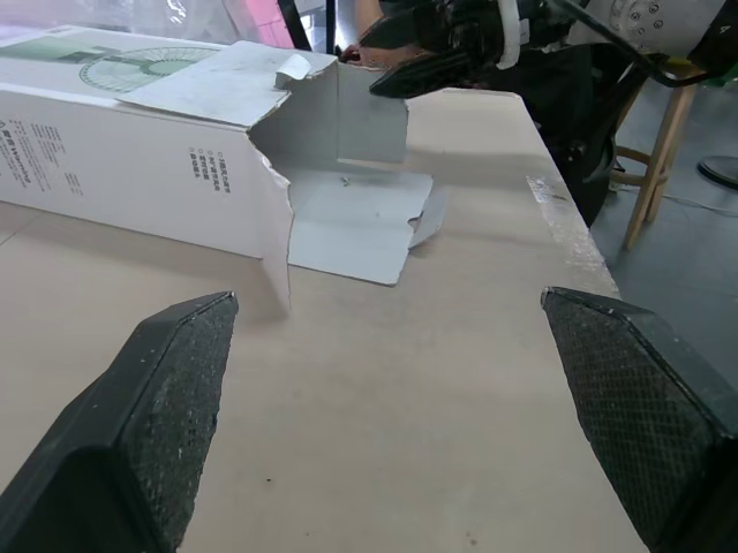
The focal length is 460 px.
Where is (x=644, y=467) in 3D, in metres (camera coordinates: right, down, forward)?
(0.043, 0.029, 0.069)

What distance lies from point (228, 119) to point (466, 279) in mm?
161

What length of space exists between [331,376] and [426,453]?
55 mm

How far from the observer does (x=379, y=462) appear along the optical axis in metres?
0.175

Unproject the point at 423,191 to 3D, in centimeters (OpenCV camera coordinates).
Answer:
(4.4, -6.8, 35.9)

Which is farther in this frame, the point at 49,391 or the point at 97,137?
the point at 97,137

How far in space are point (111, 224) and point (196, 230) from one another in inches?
2.45

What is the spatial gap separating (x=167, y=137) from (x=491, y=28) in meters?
0.223

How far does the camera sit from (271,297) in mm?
249

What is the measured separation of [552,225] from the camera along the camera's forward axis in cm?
33.7

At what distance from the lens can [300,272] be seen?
26.9 cm

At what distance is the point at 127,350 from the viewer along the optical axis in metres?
0.068

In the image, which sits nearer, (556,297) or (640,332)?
(640,332)

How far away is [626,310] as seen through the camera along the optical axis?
7.8 centimetres

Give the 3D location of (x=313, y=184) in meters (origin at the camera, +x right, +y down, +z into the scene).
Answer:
(-0.043, -0.072, 0.354)

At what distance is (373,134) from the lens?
36.7cm

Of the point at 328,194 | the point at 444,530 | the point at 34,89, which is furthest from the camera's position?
the point at 328,194

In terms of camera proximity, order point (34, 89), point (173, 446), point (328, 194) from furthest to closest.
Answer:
point (328, 194)
point (34, 89)
point (173, 446)

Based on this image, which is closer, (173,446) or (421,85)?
(173,446)

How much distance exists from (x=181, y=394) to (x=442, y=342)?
173 mm

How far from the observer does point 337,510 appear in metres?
0.159

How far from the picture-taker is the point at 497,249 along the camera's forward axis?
30.5 cm

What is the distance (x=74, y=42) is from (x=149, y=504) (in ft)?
1.269
